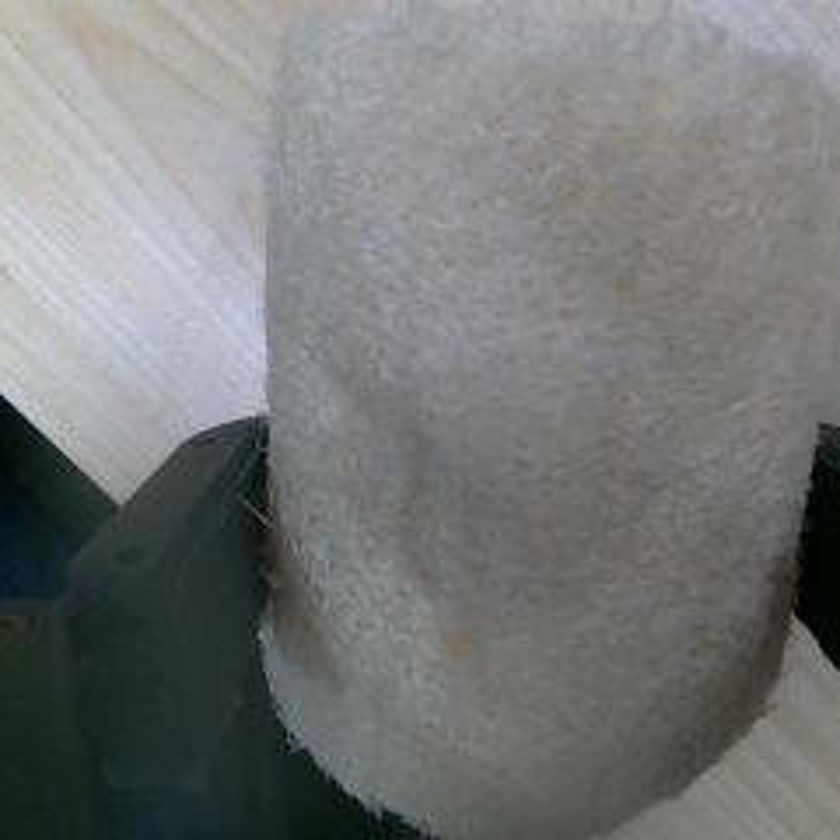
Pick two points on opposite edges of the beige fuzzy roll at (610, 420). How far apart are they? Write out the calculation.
Actual size ≈ 5.5 cm
Edge pixels: (272, 417), (818, 422)
Apparent size = √((818 − 272)² + (422 − 417)²) = 546 px
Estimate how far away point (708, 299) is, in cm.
6.5
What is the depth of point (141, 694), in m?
0.068
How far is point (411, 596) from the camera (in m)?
0.075
